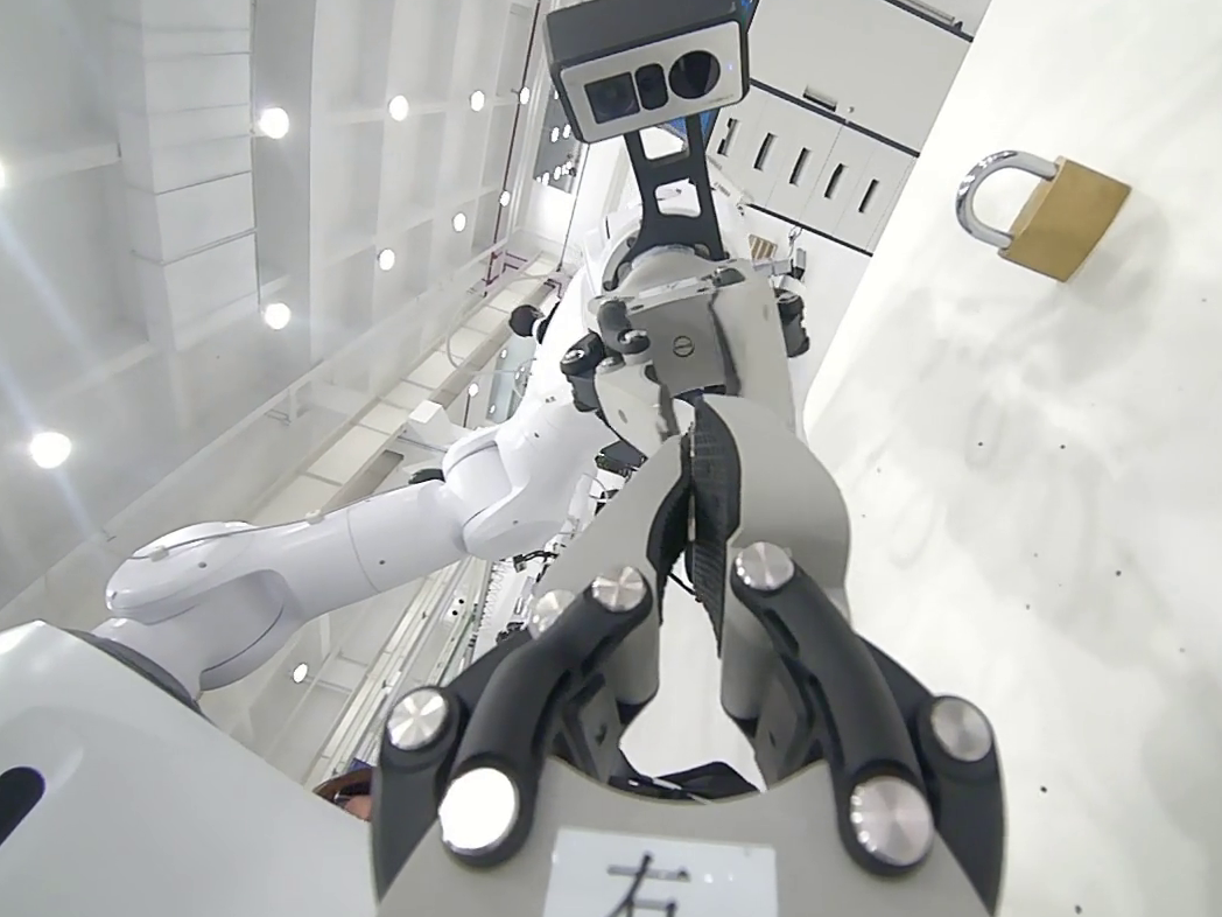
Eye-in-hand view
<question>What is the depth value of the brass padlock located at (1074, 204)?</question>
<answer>The depth is 22.6 centimeters.</answer>
